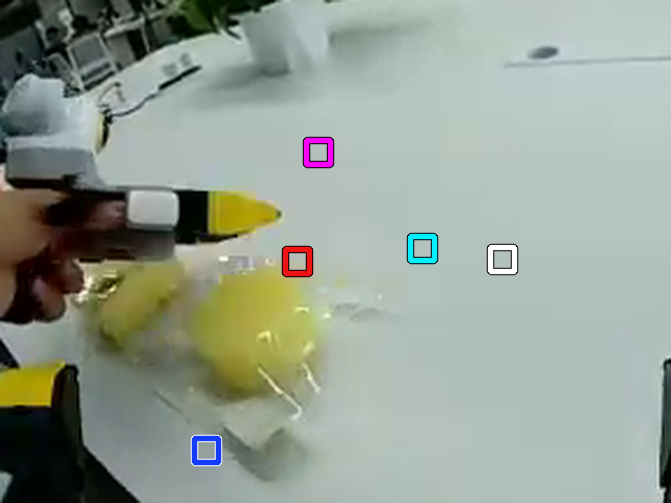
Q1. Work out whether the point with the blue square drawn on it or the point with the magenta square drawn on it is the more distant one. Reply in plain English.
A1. Between the point with the blue square drawn on it and the point with the magenta square drawn on it, the one lying at greater depth is the point with the magenta square drawn on it.

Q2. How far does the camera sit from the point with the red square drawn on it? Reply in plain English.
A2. The range from the camera to the point with the red square drawn on it is 377 millimeters.

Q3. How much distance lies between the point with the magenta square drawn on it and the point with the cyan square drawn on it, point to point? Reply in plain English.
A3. The distance separating the point with the magenta square drawn on it and the point with the cyan square drawn on it is roughly 218 millimeters.

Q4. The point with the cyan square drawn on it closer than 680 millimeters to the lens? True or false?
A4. True

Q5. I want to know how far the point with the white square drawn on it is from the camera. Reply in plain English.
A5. Measured from the camera, the point with the white square drawn on it is 300 millimeters away.

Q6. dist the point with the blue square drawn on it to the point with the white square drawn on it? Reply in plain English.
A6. distance from the point with the blue square drawn on it to the point with the white square drawn on it is roughly 215 millimeters

